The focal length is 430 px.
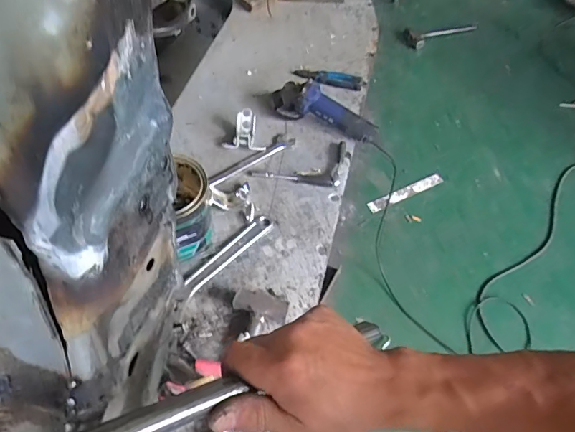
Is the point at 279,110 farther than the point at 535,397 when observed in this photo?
Yes

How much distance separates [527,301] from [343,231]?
66.0cm

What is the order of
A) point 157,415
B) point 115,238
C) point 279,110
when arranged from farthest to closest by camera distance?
point 279,110 > point 157,415 > point 115,238

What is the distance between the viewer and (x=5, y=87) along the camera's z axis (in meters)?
0.135

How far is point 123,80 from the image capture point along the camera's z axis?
0.670 feet

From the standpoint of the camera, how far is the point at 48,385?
0.826 feet

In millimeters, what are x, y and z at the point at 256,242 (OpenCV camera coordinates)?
(-69, 58, 949)

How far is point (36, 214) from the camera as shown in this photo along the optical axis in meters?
0.162

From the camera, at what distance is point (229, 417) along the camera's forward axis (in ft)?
0.921

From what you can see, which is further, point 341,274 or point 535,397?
point 341,274

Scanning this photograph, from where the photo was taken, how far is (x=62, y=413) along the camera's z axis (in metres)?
0.259

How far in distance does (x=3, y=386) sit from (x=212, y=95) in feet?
3.505

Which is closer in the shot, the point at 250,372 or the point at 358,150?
the point at 250,372

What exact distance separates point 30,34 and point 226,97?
1128mm

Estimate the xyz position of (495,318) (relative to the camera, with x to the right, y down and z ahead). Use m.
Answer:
(0.693, 0.344, 1.440)

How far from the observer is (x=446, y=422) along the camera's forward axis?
0.983ft

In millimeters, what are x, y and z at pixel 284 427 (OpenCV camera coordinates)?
(-2, 140, 286)

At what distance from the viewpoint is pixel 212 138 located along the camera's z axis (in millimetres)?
1115

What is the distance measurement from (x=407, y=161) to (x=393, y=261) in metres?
0.496

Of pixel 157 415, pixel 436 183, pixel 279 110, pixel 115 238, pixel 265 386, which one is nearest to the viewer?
pixel 115 238

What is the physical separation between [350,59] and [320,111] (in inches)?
12.54

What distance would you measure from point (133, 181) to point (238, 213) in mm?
763

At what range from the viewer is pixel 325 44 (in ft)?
4.670
